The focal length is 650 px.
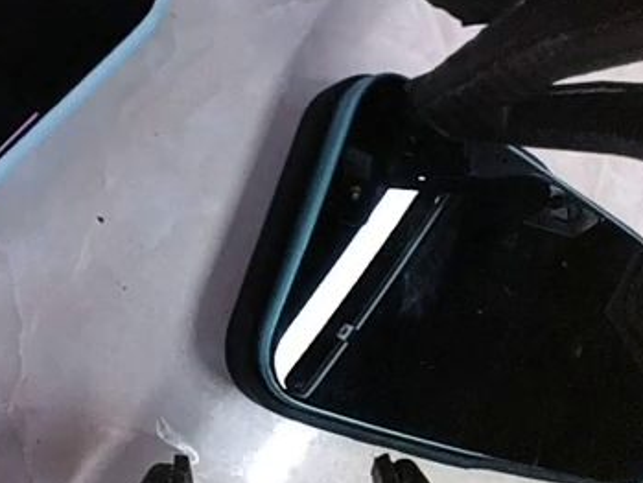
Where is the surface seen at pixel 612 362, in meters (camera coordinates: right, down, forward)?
(0.083, 0.036, 0.173)

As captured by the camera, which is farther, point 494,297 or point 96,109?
point 494,297

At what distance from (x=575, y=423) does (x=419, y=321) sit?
0.206ft

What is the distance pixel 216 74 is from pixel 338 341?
0.061 m

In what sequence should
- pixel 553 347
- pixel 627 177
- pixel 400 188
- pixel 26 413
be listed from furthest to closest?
pixel 627 177 → pixel 553 347 → pixel 400 188 → pixel 26 413

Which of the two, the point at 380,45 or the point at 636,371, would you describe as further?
the point at 636,371

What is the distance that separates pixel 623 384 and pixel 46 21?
0.175m

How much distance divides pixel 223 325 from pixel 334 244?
0.028 m

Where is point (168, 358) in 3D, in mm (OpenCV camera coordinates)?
(-30, 23, 125)

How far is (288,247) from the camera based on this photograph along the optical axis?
126 millimetres

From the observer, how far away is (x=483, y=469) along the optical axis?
5.85 inches

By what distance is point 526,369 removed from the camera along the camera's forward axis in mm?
155

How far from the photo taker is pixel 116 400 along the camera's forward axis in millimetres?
120

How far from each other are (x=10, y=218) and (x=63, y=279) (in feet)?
0.050

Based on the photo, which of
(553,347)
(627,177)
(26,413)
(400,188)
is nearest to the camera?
(26,413)

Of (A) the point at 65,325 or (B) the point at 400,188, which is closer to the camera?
(A) the point at 65,325

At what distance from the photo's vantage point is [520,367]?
15.5 cm

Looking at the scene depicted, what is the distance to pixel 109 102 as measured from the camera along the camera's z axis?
12.3 cm

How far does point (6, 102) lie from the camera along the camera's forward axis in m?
0.103

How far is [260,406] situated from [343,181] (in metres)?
0.050

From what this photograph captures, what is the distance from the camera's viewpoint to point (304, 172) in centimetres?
13.3

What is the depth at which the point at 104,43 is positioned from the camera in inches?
4.41

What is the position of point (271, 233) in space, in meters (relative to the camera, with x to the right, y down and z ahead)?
(-0.010, -0.002, 0.134)
